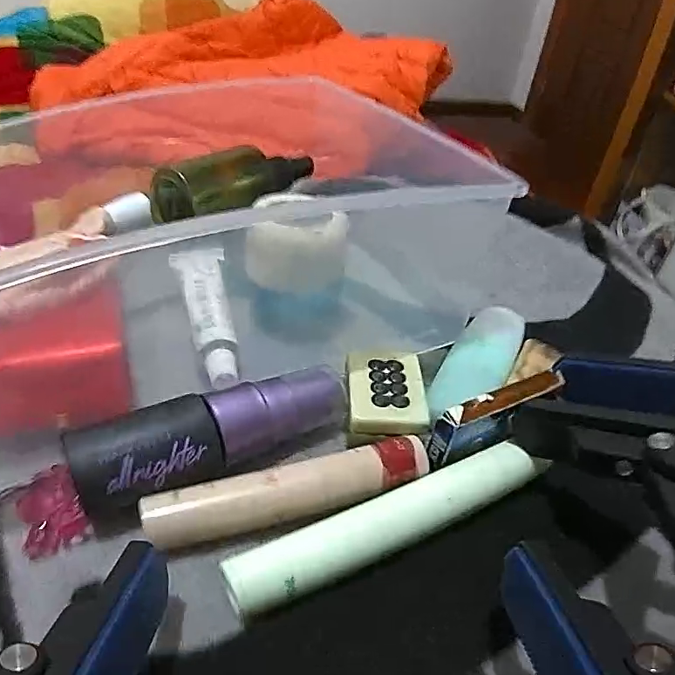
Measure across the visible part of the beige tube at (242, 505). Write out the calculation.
Physical size ≈ 8.0 cm
Endpoints: (142, 530), (419, 463)
Apparent size = √((419 − 142)² + (530 − 463)²) = 285 px
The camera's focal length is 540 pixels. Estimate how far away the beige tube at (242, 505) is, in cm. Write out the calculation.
Depth = focal length × physical size / apparent size = 540 × 8.0 / 285 = 15.2 cm
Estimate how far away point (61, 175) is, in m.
0.219
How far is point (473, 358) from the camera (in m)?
0.191
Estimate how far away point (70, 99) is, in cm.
47.9
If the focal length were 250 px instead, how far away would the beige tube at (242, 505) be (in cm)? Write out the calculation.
Depth = focal length × physical size / apparent size = 250 × 8.0 / 285 = 7.0 cm
